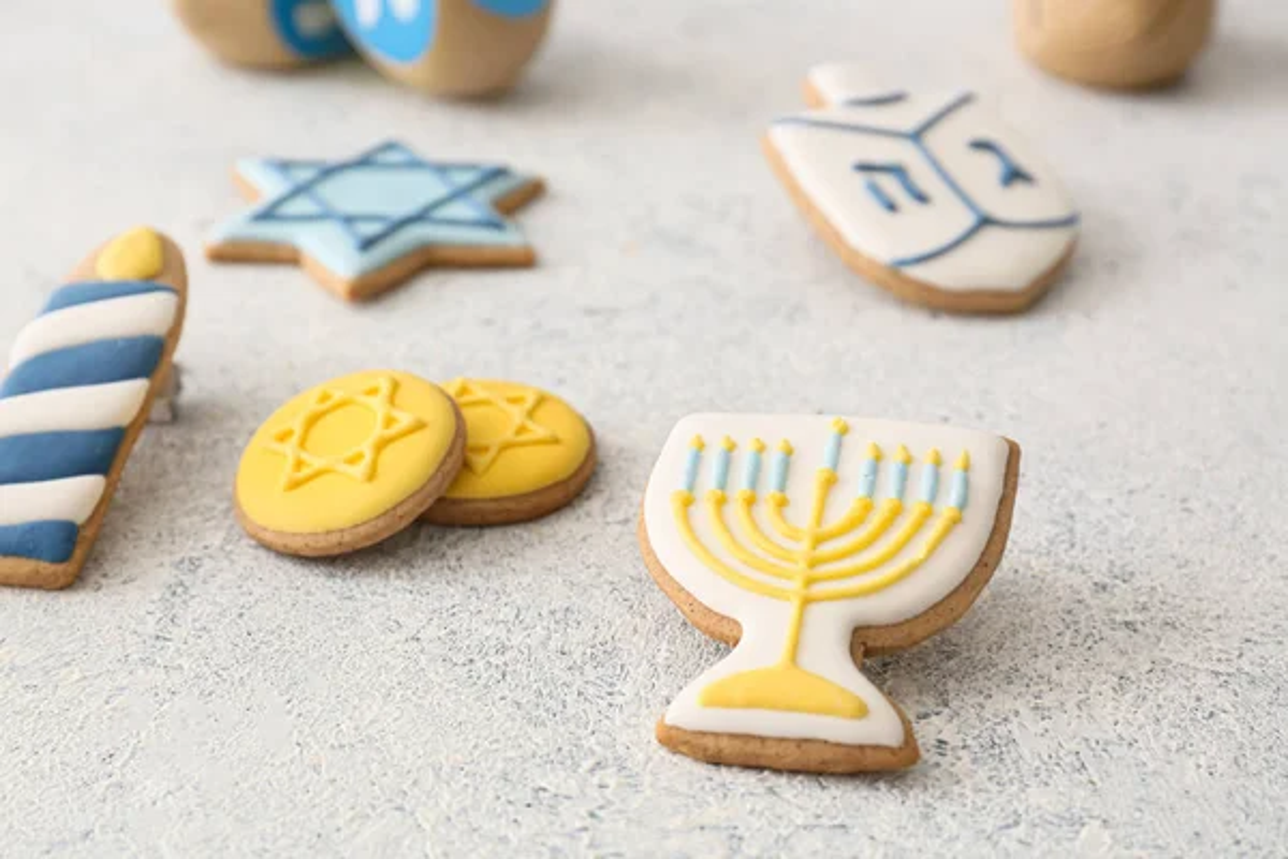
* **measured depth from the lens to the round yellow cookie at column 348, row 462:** 20 in
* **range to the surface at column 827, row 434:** 19 in
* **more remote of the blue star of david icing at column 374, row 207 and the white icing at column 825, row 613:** The blue star of david icing
